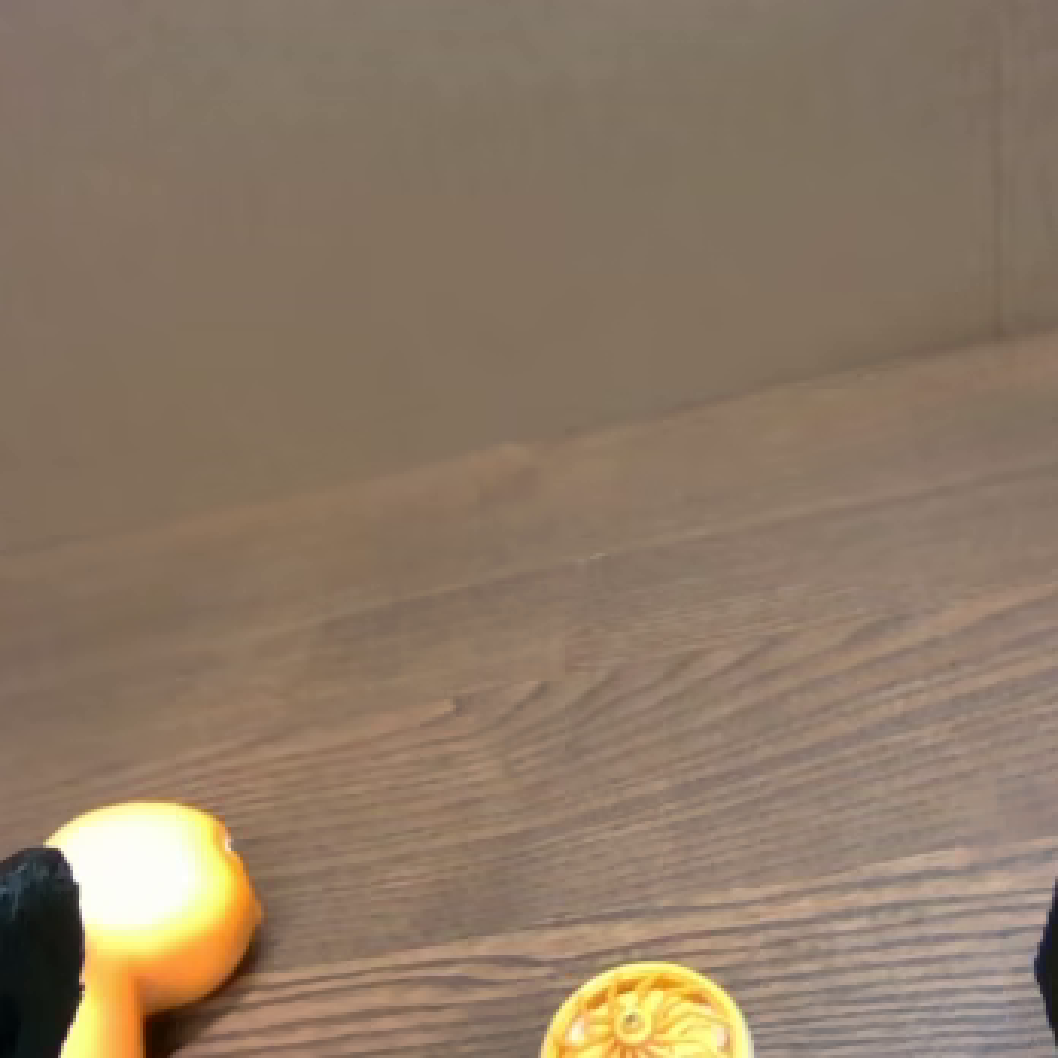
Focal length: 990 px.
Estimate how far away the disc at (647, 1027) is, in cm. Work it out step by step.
Actual size ≈ 4.8 cm
Edge pixels: (548, 1027), (746, 1027)
Size in the image = 746 - 548 = 198 px
Distance = focal length * actual size / size in the image = 990 * 4.8 / 198 = 24.0 cm
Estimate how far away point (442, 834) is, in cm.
34.2
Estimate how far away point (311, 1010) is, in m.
0.291
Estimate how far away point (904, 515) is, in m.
0.449
